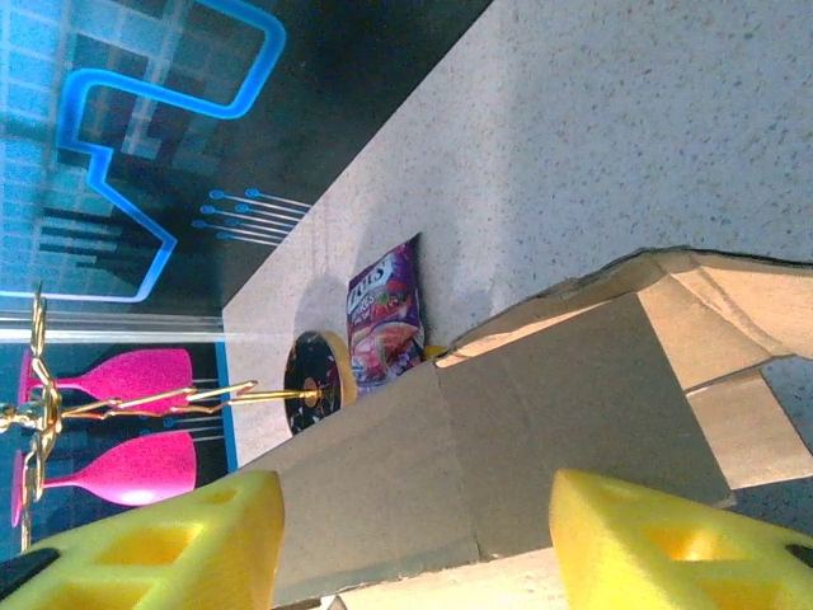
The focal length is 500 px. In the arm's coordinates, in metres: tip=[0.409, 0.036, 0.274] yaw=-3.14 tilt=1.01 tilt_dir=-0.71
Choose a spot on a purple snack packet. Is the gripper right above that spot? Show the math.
Purple snack packet: pixel (384, 313)
Spot straight below the gripper: (489, 479)
Gap right in the image: about -0.303 m
Gap up in the image: about 0.081 m
Image right, in the arm's axes = (cos(yaw), sin(yaw)) = (cos(-3.14), sin(-3.14)) = (-1.000, -0.002)
Image up, in the arm's axes = (-sin(yaw), cos(yaw)) = (0.002, -1.000)
Move = gap right * image right + gap up * image up = -0.303 * (-1.000, -0.002) + 0.081 * (0.002, -1.000) = (0.303, -0.080) m
New position = tip + move = (0.409, 0.036) + (0.303, -0.080) = (0.712, -0.044) m
Distance to move = sqrt(0.303^2 + (-0.080)^2) = 0.313 m
Lined up (within 0.02 m)? 0.313 >= 0.02, so no
